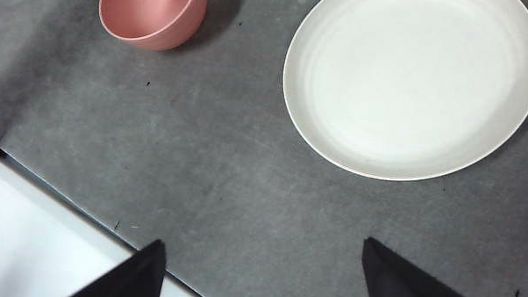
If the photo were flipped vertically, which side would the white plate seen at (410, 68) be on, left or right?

Right

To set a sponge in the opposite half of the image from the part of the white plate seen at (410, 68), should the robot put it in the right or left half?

Left

